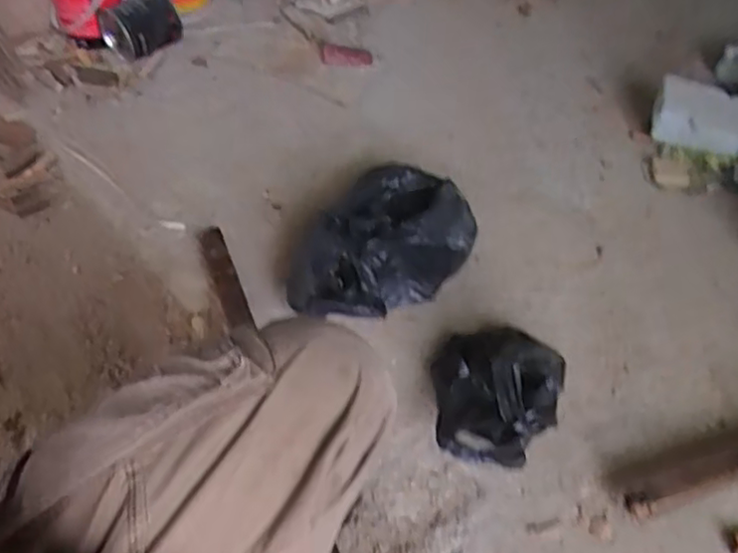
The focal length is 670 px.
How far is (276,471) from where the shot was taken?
38.6cm

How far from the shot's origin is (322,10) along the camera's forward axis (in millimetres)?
1528

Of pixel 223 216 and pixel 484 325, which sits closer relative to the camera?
pixel 484 325

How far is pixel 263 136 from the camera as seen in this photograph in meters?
1.281

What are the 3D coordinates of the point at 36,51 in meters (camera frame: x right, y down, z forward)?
(-0.695, -0.471, 1.402)

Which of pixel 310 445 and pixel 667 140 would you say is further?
pixel 667 140

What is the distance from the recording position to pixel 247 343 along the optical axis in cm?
42.4

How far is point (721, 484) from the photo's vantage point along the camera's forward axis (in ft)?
2.409

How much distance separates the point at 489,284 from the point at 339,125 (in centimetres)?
50.3

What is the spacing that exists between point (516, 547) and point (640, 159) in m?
0.737

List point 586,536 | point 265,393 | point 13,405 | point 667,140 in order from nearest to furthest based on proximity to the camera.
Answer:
point 265,393
point 586,536
point 13,405
point 667,140

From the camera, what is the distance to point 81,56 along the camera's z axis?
1368mm

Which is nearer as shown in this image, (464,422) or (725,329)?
(464,422)

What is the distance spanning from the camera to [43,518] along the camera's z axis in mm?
358

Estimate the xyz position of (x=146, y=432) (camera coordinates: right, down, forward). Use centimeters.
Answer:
(-12.5, 8.7, 37.7)

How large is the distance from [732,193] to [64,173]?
1.113 meters

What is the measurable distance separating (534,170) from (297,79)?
514mm

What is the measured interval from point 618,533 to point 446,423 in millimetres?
208

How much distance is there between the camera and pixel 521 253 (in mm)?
983

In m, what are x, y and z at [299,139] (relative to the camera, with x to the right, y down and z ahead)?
(-0.128, -0.254, 1.248)

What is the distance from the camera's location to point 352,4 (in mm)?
1576

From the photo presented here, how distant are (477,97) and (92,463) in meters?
1.006

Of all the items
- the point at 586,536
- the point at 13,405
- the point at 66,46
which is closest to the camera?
the point at 586,536
